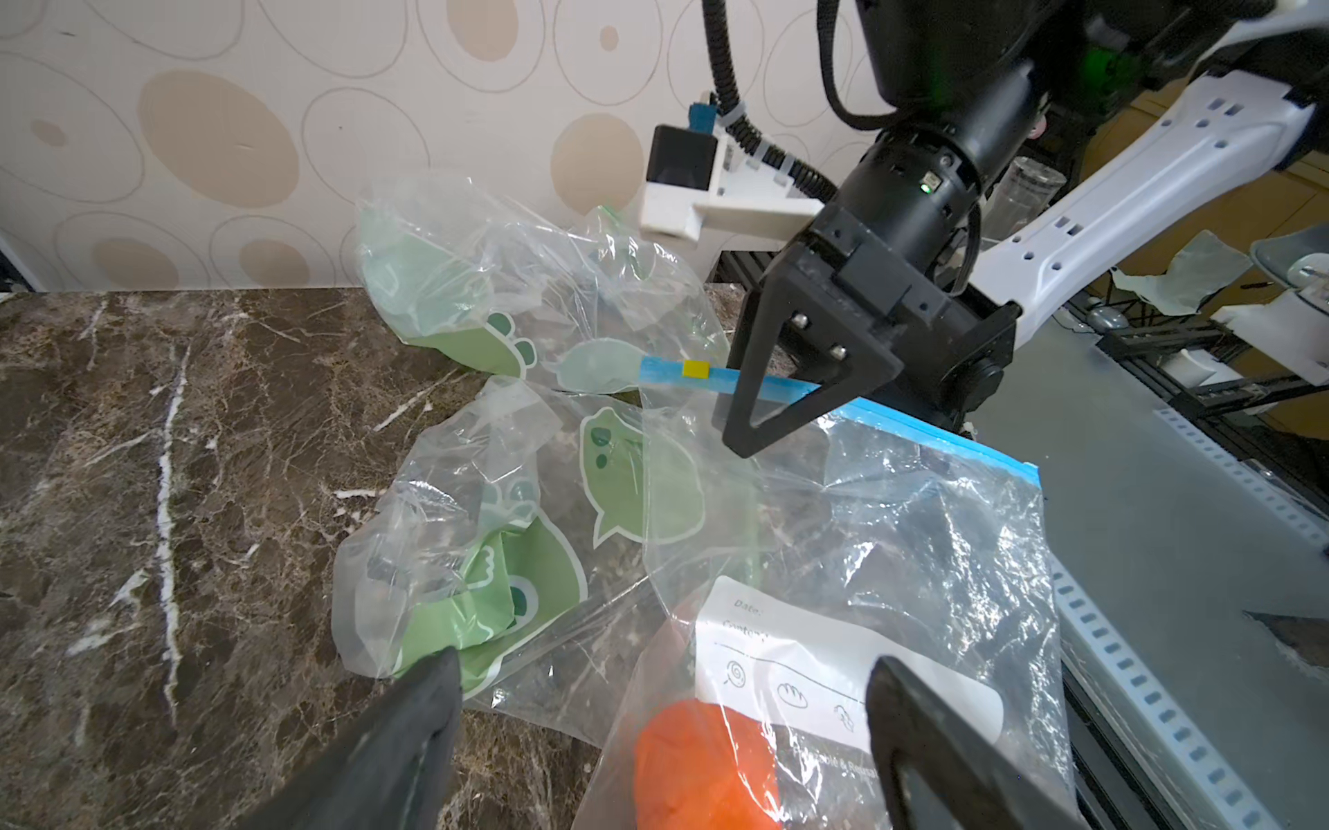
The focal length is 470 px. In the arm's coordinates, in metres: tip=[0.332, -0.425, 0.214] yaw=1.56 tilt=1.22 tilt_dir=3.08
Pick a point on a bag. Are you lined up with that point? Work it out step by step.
Bag: at (542, 303)
Where the gripper would land if lowered straight down: (604, 797)
Offset right in the picture ≈ -0.077 m
Offset up in the picture ≈ 0.292 m
Picture right, in the arm's axes = (cos(yaw), sin(yaw)) = (cos(1.56), sin(1.56)) = (0.011, 1.000)
Picture up, in the arm's axes = (-sin(yaw), cos(yaw)) = (-1.000, 0.011)
Move = offset right · picture right + offset up · picture up = -0.077 · (0.011, 1.000) + 0.292 · (-1.000, 0.011) = (-0.293, -0.074) m
Goal = tip + move = (0.332, -0.425) + (-0.293, -0.074) = (0.039, -0.499) m
Length of the move = √((-0.293)² + (-0.074)²) = 0.302 m
Lined up (within 0.02 m)? 0.302 ≥ 0.02, so no
